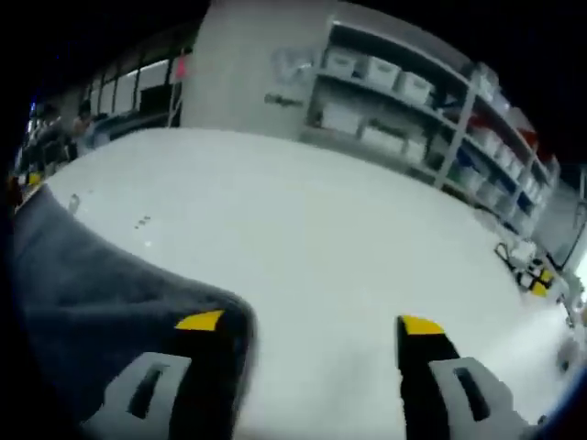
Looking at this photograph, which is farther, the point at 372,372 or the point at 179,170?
the point at 179,170

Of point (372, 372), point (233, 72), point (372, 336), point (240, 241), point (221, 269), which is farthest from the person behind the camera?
point (233, 72)

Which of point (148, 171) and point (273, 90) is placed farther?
point (273, 90)

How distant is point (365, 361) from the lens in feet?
0.387

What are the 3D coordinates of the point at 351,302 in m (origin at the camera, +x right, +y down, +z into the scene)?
(0.043, 0.068, 0.164)

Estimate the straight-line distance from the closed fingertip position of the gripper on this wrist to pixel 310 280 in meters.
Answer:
0.048

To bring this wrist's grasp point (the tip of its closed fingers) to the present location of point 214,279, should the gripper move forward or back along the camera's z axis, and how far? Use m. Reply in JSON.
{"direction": "forward", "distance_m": 0.023}

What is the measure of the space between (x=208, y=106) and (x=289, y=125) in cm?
110.4

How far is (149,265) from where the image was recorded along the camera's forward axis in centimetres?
13.4

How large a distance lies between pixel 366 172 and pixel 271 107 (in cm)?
203.4

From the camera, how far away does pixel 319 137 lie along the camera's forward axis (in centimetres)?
210.9

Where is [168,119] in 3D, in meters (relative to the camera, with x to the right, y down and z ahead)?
(-1.735, -1.387, 1.747)

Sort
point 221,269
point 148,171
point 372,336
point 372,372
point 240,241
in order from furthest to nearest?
point 148,171, point 240,241, point 221,269, point 372,336, point 372,372

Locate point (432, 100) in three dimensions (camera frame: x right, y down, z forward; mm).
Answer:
(1605, -1601, 1647)

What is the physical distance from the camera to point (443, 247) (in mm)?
286

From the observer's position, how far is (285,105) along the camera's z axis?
1988 millimetres

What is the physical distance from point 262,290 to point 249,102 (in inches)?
97.82

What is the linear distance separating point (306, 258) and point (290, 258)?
0.017 meters

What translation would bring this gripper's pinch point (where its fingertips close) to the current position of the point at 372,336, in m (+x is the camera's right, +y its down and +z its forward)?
(0.046, 0.036, 0.010)

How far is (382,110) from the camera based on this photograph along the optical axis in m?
1.896

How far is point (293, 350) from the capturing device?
0.118 metres

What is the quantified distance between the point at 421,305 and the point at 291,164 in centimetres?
38.1

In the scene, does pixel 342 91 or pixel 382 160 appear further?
pixel 382 160

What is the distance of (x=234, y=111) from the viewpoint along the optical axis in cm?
200.4

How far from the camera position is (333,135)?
1.694 meters

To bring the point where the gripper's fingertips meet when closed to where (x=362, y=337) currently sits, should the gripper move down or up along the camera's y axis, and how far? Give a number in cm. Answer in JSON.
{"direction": "down", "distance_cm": 3.4}

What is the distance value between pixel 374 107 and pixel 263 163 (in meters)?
2.179
